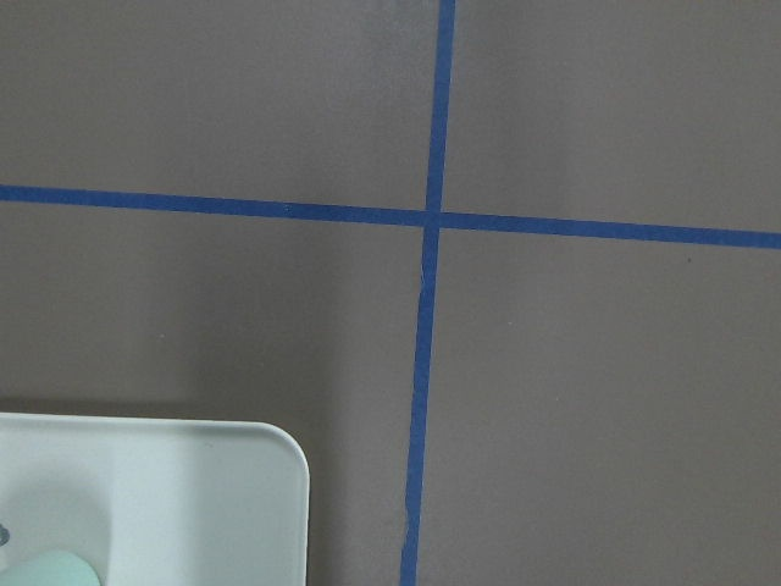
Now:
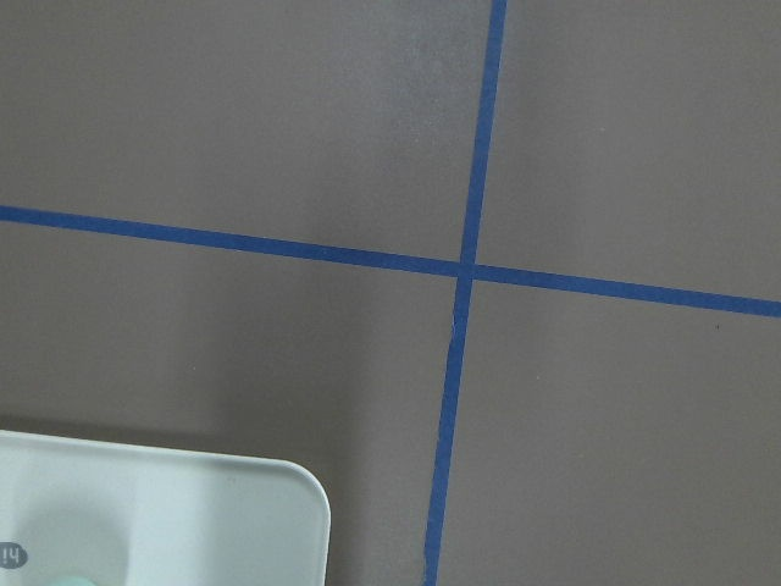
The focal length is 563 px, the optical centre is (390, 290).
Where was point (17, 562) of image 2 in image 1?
[1, 540]
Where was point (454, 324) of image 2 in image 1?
[423, 274]
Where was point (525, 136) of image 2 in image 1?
[486, 75]
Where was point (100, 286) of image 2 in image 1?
[58, 258]
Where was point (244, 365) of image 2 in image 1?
[212, 330]
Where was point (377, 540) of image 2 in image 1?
[359, 494]
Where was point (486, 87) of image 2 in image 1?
[442, 26]
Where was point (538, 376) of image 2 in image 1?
[511, 322]
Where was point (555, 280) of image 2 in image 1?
[524, 223]
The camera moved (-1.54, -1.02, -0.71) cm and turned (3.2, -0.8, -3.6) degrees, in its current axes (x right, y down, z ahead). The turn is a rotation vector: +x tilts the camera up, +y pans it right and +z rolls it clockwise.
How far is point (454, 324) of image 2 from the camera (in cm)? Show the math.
In image 1: (423, 274)
Lens distortion: small
With the camera's turn undone = (423, 274) rotated by (-3.2, 0.8, 3.6) degrees = (431, 308)
Shift in x = 431 - 454 = -23 px
Pixels from centre = 431 - 390 = 41 px
Depth = (focal length · move right - pixels from centre · move ahead) / shift = (563 · (-1.54) - 41 · (-0.71)) / (-23) = (-867.02 - (-29.11)) / (-23) = -837.91 / (-23) = 36.4 cm
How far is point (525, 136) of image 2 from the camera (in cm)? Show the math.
In image 1: (486, 75)
Lens distortion: small
With the camera's turn undone = (486, 75) rotated by (-3.2, 0.8, 3.6) degrees = (504, 116)
Shift in x = 504 - 525 = -21 px
Pixels from centre = 504 - 390 = 114 px
Depth = (focal length · move right - pixels from centre · move ahead) / shift = (563 · (-1.54) - 114 · (-0.71)) / (-21) = (-867.02 - (-80.94)) / (-21) = -786.08 / (-21) = 37.4 cm
